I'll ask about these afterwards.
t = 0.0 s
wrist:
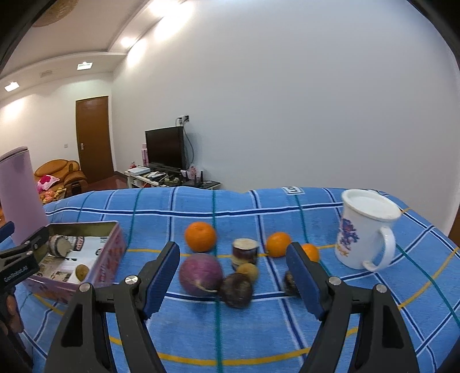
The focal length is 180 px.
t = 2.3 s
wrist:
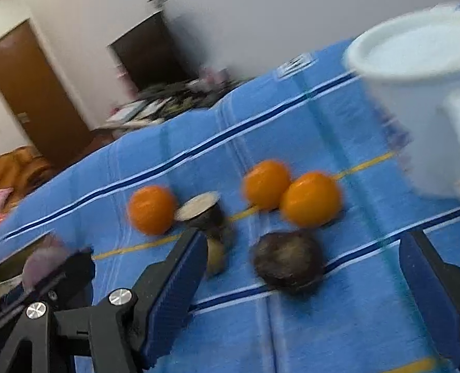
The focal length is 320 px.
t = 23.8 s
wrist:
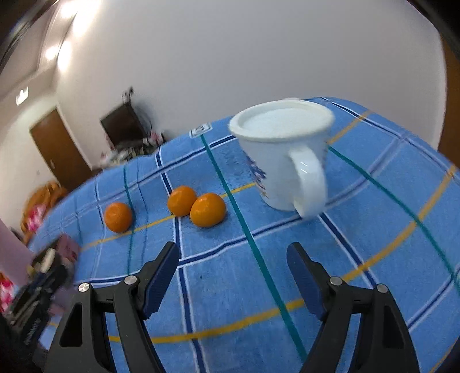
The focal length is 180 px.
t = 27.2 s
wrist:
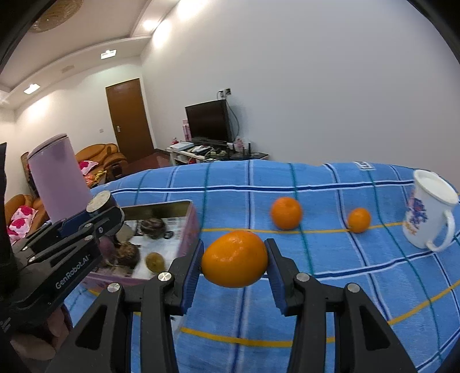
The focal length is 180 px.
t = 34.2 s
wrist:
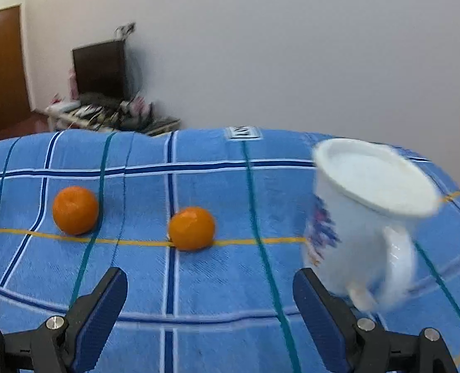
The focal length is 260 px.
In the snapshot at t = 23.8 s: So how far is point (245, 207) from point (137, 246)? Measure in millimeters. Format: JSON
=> {"result_mm": 154}
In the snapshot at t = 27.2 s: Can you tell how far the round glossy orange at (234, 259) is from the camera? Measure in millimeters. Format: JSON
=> {"result_mm": 91}
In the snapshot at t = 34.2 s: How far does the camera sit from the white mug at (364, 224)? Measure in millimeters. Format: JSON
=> {"result_mm": 137}
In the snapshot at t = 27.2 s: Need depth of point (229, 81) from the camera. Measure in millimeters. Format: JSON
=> {"result_mm": 1482}
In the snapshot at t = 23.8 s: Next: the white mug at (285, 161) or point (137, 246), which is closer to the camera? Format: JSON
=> {"result": "white mug at (285, 161)"}
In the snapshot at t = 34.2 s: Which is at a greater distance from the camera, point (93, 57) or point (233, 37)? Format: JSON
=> {"result": "point (93, 57)"}
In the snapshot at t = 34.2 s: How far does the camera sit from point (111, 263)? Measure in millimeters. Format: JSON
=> {"result_mm": 190}
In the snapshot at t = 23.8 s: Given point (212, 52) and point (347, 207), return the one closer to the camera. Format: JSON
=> {"result": "point (347, 207)"}
